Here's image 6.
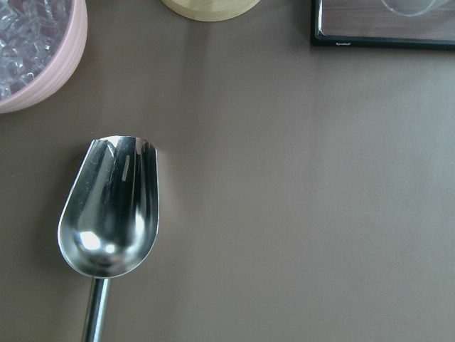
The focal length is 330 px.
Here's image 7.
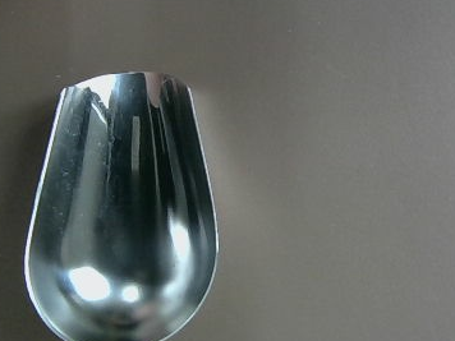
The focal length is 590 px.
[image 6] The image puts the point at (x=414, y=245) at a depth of 368 millimeters.
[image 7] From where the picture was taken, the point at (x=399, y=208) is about 328 millimeters away.
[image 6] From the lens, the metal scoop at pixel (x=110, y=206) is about 347 millimeters away.
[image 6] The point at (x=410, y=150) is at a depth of 373 millimeters.
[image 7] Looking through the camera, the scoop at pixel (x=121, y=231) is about 325 millimeters away.
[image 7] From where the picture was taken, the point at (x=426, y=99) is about 324 millimeters away.
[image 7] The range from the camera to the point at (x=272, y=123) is 336 millimeters.
